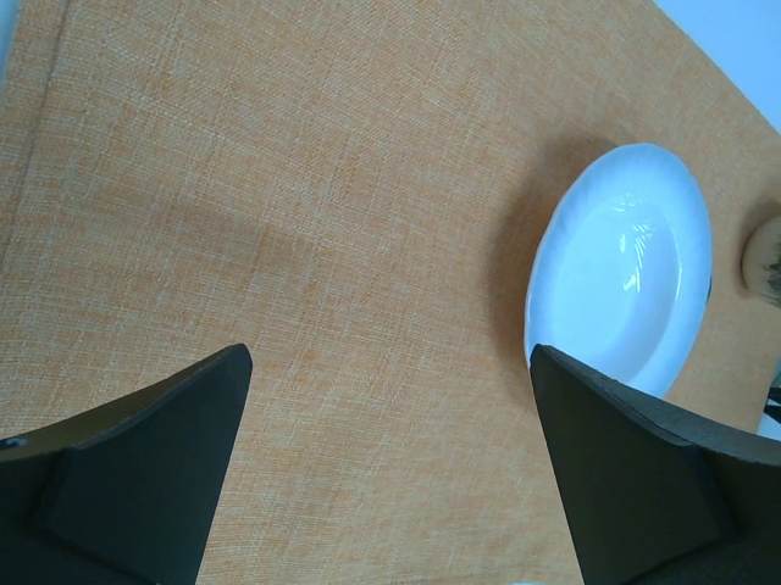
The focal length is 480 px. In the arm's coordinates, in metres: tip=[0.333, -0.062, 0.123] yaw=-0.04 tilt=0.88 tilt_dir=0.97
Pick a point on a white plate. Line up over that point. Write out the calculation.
White plate: at (619, 287)
Going straight down, the gripper lands at: (291, 266)
Error right in the image ≈ 0.222 m
Error up in the image ≈ -0.036 m
Image right, in the arm's axes = (cos(yaw), sin(yaw)) = (cos(-0.04), sin(-0.04)) = (0.999, -0.040)
Image up, in the arm's axes = (-sin(yaw), cos(yaw)) = (0.040, 0.999)
Move = error right · image right + error up · image up = 0.222 · (0.999, -0.040) + (-0.036) · (0.040, 0.999) = (0.220, -0.045) m
Goal = tip + move = (0.333, -0.062) + (0.220, -0.045) = (0.553, -0.107) m
Length of the move = √(0.220² + (-0.045)²) = 0.225 m
Already lined up (within 0.02 m)? 0.225 ≥ 0.02, so no
